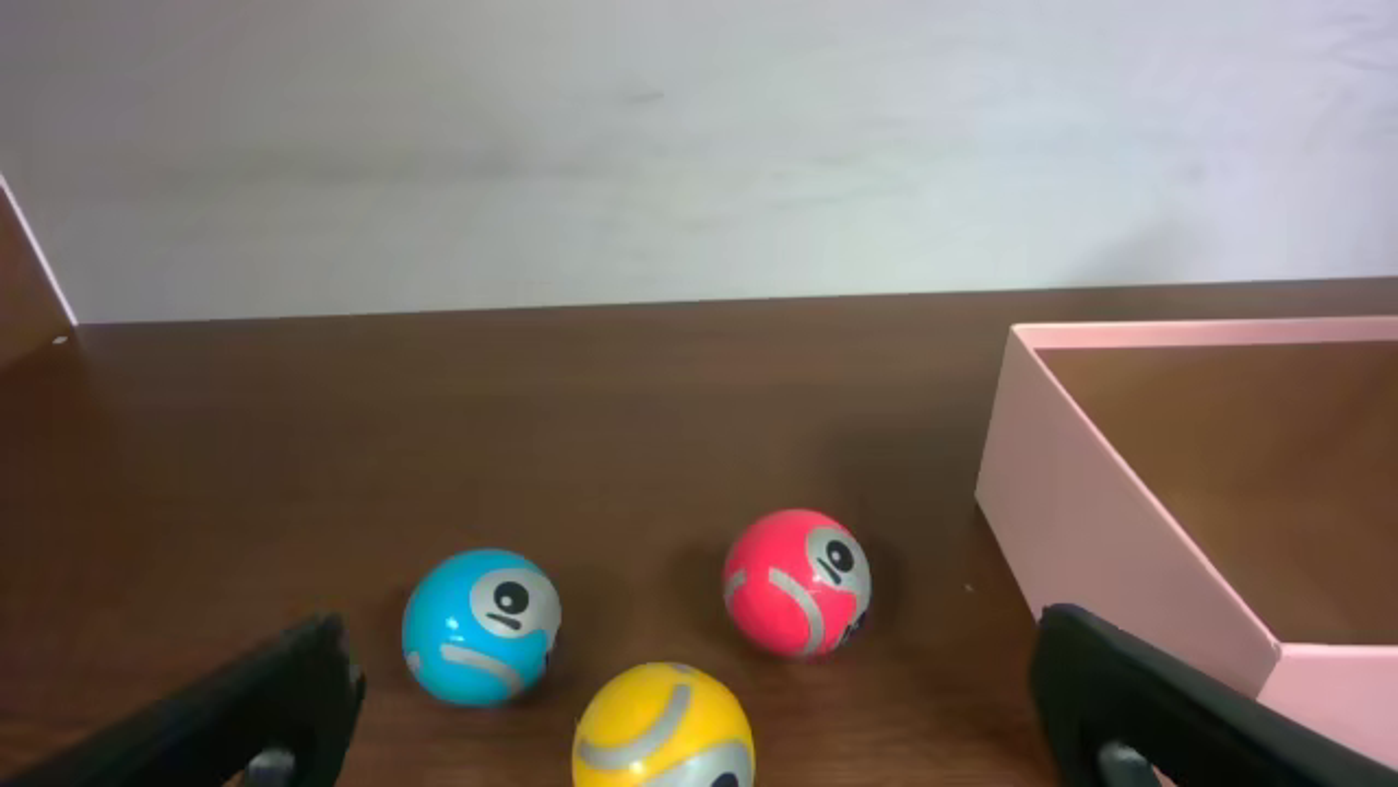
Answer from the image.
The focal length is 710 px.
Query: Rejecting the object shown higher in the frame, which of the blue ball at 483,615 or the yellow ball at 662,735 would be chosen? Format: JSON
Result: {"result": "the yellow ball"}
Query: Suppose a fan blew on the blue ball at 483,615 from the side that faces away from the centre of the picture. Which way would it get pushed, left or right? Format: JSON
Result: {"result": "right"}
